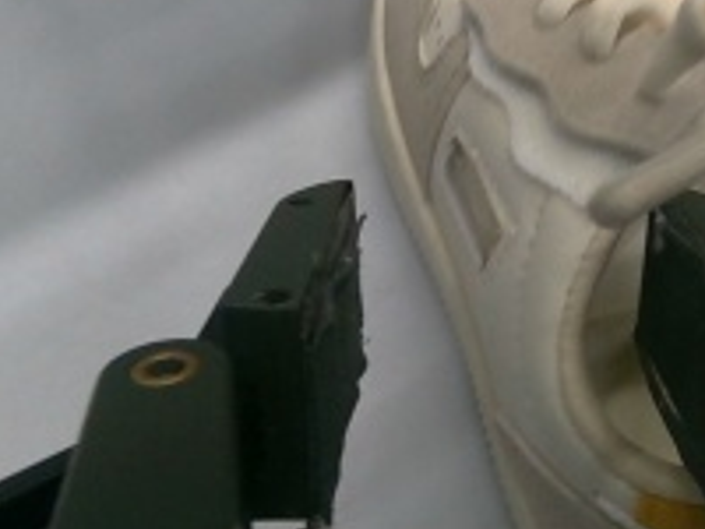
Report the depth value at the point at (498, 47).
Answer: It's about 11.9 centimeters away.
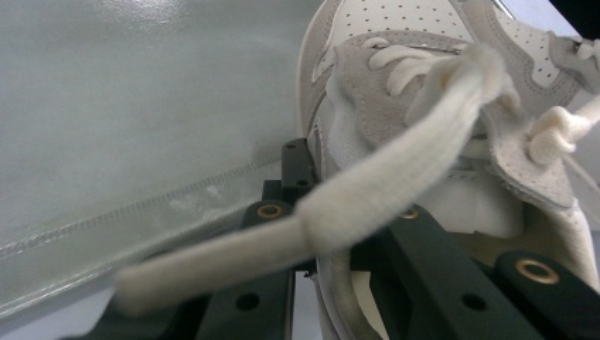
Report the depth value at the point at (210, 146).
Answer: It's about 16.8 centimeters away.
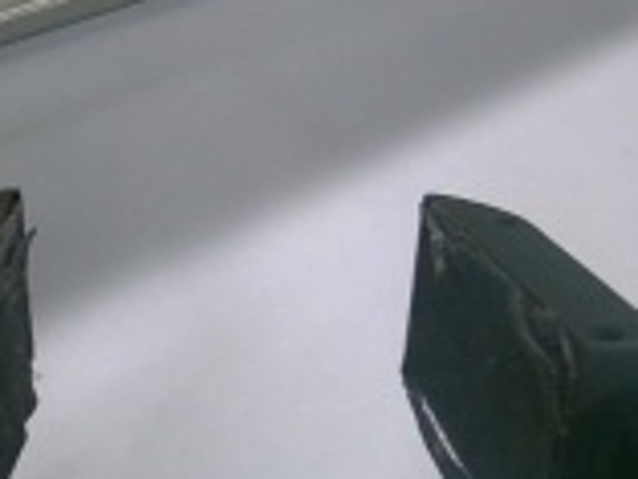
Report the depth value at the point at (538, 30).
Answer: It's about 25.4 centimeters away.
